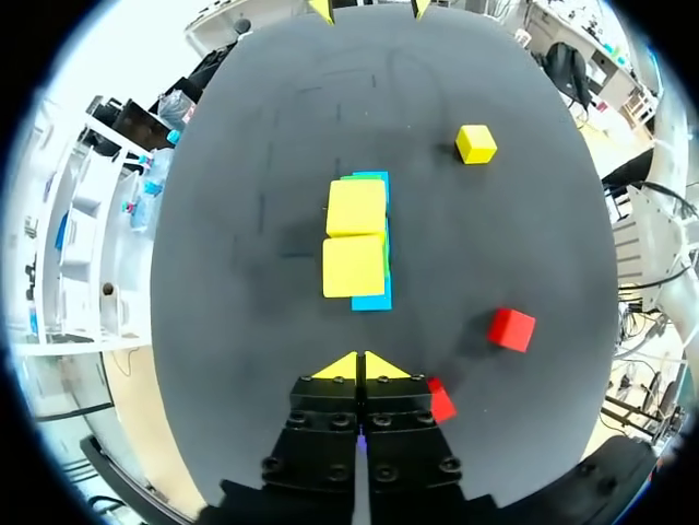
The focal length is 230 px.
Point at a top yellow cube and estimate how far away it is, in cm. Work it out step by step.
Pixel: (355, 201)
Edges: (328, 206), (386, 210)
Size in the image = √((386 - 328)² + (210 - 206)²) = 58 px
Real size ≈ 3.1 cm
Depth = focal length × real size / size in the image = 230 × 3.1 / 58 = 12.3 cm
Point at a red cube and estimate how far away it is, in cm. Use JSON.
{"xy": [510, 333], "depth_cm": 15.5}
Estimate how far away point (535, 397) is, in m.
0.165
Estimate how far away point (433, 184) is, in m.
0.207
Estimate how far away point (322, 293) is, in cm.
20.8
